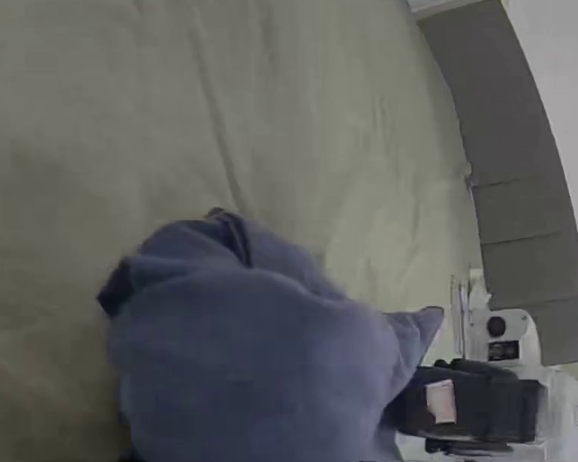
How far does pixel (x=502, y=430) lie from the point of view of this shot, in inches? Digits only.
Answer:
7.1
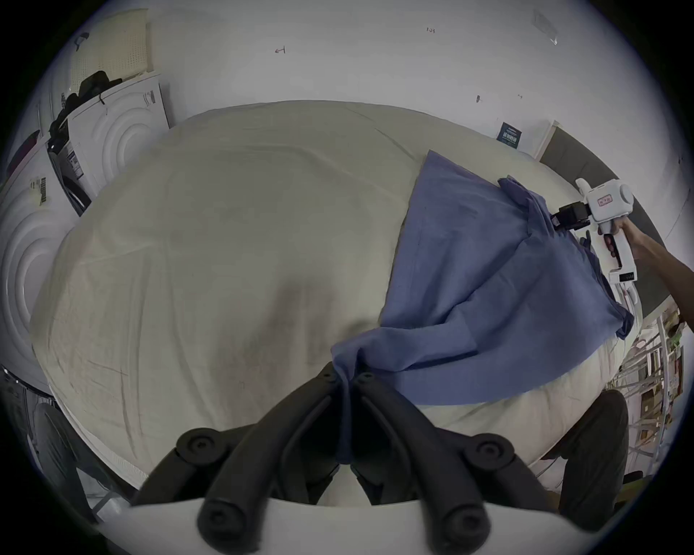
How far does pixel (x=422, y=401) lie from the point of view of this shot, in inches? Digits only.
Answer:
4.9
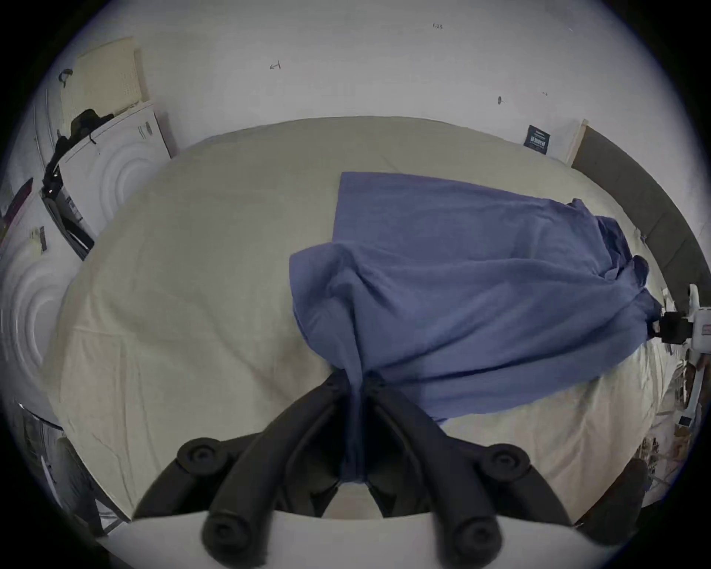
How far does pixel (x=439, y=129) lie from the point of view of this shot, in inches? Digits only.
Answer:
22.5
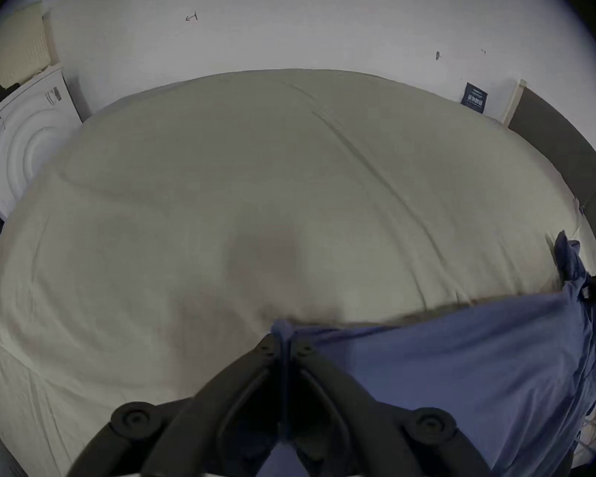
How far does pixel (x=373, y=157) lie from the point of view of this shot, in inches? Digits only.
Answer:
8.7
